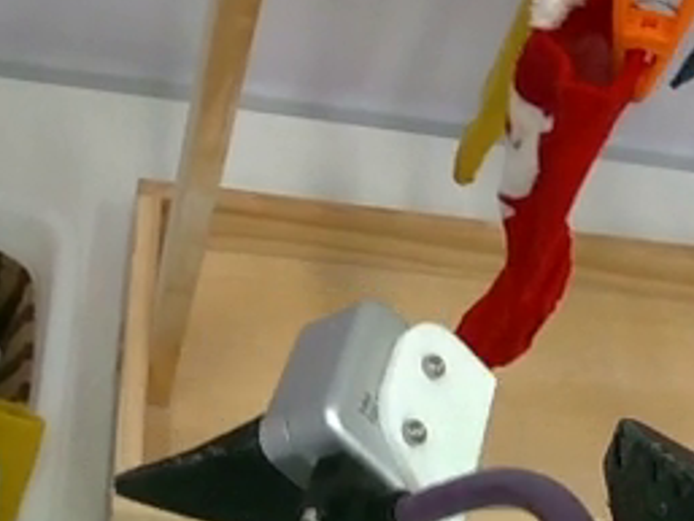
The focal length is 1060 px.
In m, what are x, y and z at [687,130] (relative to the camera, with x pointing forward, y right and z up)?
(0.916, 0.286, 0.108)

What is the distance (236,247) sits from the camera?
72.4 cm

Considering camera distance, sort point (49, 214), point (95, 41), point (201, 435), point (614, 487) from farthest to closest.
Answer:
point (95, 41) → point (201, 435) → point (49, 214) → point (614, 487)

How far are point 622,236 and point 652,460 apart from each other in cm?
65.3

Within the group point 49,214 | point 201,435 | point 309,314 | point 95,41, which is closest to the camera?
point 49,214

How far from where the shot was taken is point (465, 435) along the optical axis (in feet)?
0.79

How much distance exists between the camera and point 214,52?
1.408 feet

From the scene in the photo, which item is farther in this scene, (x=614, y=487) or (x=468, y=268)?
(x=468, y=268)

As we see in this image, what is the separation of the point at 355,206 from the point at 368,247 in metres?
0.03

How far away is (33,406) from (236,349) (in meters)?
0.18

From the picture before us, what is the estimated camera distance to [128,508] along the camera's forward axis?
54.4 centimetres

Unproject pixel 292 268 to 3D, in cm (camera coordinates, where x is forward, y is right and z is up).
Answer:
(73.3, -3.9, -0.6)

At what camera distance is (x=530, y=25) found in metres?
0.36

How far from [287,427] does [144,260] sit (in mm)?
435

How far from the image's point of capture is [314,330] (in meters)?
0.25

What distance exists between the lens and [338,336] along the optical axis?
0.23 metres

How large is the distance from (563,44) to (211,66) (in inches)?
5.93

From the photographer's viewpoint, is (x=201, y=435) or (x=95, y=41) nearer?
(x=201, y=435)

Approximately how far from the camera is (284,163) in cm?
80.4

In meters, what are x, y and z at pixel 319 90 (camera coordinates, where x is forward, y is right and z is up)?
(0.853, -0.023, 0.135)

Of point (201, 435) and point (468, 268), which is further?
point (468, 268)

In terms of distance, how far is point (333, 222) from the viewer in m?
0.72

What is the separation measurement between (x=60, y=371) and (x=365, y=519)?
1.111 ft
